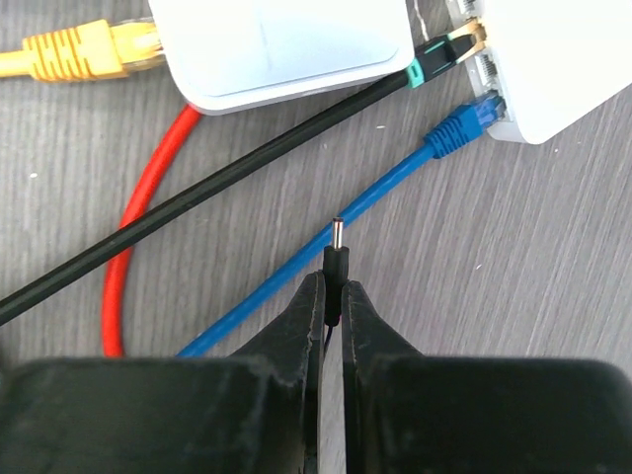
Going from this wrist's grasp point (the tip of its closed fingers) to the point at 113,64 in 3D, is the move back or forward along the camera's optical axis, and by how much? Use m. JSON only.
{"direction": "back", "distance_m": 0.034}

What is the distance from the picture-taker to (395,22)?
0.124 meters

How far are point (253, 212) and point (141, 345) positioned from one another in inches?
2.54

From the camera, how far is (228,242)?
0.163m

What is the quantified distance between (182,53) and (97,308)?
9.3 centimetres

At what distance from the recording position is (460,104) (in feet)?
0.587

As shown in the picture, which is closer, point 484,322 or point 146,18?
point 146,18

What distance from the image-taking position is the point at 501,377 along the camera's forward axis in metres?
0.033

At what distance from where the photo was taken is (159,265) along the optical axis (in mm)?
157

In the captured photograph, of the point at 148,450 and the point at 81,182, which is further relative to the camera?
the point at 81,182

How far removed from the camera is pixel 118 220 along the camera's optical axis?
0.487ft

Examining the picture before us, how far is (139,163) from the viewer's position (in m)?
0.146

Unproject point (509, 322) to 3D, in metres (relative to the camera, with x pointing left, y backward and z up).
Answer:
(-0.105, -0.225, -0.047)

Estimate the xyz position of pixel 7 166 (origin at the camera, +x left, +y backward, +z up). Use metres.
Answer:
(0.093, -0.134, 0.021)

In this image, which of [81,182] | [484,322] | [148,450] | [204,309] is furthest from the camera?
[484,322]

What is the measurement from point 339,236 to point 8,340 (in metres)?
0.116

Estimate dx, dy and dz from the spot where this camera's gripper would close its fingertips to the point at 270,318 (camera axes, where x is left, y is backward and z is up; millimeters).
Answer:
(25, -28, -16)

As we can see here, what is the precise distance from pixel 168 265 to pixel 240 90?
7.2 centimetres

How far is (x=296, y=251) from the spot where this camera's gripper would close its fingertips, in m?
0.030

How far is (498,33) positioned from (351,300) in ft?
0.373

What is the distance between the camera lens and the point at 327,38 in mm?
121

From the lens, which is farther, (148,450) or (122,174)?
(122,174)

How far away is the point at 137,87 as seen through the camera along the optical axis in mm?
139

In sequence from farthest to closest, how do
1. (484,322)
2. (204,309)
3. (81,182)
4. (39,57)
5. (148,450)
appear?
(484,322)
(204,309)
(81,182)
(39,57)
(148,450)

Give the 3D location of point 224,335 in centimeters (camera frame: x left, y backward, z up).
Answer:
(3.5, -16.7, -3.8)

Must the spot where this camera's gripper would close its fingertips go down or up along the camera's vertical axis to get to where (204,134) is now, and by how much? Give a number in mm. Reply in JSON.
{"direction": "up", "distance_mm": 53}

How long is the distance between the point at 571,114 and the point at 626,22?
4.4 cm
